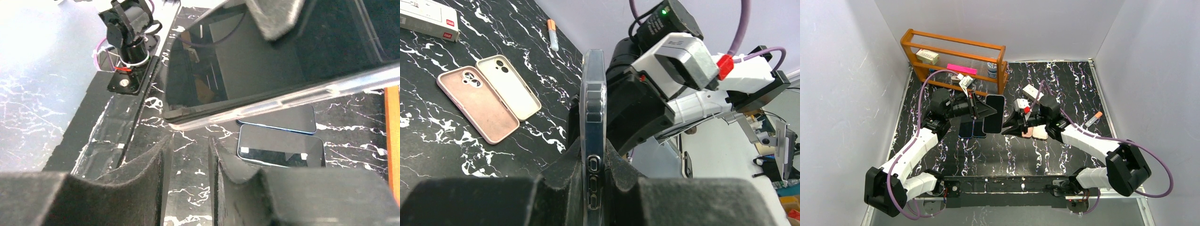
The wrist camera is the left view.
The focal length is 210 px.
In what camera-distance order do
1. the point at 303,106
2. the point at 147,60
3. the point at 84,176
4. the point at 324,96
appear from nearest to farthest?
1. the point at 324,96
2. the point at 84,176
3. the point at 303,106
4. the point at 147,60

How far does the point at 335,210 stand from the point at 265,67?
2.72 inches

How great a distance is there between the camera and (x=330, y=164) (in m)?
0.344

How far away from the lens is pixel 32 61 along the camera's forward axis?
19.06 inches

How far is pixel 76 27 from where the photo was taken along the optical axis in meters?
0.560

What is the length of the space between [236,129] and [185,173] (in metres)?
0.125

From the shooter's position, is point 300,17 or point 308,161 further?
point 308,161

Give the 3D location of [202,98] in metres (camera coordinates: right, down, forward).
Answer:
(0.001, -0.009, 0.113)

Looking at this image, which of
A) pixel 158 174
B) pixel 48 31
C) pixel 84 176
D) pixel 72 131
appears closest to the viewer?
pixel 158 174

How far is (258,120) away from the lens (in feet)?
1.276

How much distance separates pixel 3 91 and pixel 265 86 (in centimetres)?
56.7

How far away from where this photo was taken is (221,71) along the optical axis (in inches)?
4.25

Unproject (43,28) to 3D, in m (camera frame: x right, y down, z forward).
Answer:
(-0.432, -0.238, 0.557)

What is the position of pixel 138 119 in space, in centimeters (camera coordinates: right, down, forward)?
(-12.0, 0.8, 39.5)

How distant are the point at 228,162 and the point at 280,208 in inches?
2.21

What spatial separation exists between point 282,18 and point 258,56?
0.018 metres

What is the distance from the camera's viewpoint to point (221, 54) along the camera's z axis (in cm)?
11.2

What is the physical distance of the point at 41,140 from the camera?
367mm

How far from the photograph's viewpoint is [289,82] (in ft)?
0.261

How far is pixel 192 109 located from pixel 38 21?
702mm

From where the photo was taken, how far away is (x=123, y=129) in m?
0.382

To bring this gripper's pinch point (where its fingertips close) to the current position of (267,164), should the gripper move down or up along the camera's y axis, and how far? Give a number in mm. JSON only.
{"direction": "down", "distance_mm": 65}

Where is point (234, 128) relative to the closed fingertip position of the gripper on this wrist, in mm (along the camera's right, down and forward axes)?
(71, 7, 234)

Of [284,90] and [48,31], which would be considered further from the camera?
[48,31]

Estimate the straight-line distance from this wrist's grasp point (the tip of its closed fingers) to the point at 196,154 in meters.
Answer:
0.211

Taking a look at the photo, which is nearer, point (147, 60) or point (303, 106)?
point (303, 106)

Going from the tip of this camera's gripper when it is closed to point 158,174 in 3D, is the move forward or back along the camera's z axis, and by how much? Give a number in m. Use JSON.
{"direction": "back", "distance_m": 0.043}
